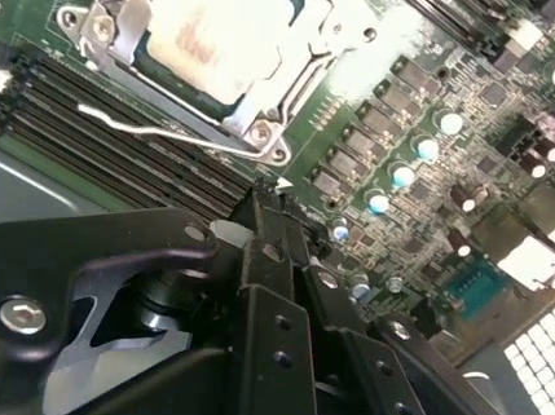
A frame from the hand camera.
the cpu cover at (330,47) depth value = 191 millimetres.
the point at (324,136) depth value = 211 millimetres.
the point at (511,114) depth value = 210 millimetres.
